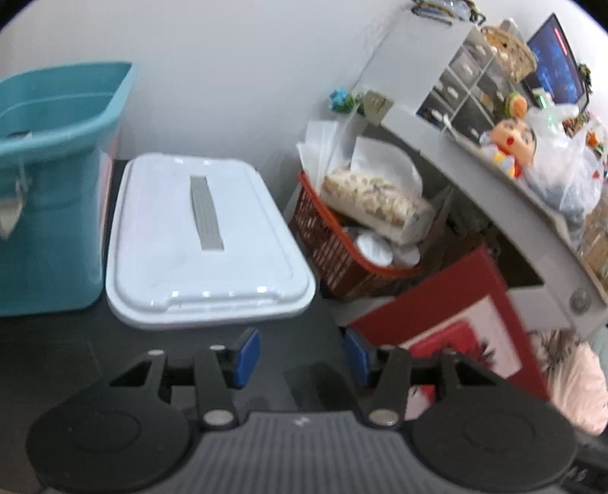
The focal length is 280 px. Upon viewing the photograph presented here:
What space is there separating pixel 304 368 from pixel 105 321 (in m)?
0.172

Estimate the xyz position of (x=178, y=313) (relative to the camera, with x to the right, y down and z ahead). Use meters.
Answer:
(-0.098, 0.035, 0.204)

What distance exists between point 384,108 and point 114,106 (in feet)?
1.190

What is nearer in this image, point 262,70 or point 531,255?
point 531,255

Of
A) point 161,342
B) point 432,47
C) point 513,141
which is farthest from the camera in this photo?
point 432,47

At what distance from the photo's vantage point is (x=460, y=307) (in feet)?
0.503

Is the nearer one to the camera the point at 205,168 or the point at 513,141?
the point at 513,141

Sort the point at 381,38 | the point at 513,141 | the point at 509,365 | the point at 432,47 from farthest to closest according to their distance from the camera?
1. the point at 381,38
2. the point at 432,47
3. the point at 513,141
4. the point at 509,365

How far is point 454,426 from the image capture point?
52mm

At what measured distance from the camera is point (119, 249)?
20.7 centimetres

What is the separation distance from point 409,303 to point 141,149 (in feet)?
1.416

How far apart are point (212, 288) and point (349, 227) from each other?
20.9 centimetres

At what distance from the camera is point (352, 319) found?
392 mm

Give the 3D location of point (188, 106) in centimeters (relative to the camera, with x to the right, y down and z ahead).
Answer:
(-17.5, -24.6, 34.9)

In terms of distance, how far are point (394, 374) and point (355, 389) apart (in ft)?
0.576

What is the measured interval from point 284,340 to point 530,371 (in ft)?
0.653

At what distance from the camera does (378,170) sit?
0.365 metres

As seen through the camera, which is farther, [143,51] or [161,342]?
[143,51]

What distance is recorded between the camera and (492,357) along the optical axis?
0.134 meters

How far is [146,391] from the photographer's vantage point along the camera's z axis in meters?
0.066

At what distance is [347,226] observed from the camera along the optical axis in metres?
0.369

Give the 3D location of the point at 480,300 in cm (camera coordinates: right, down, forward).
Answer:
(10.8, 1.9, 14.8)

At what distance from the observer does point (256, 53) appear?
32.5cm
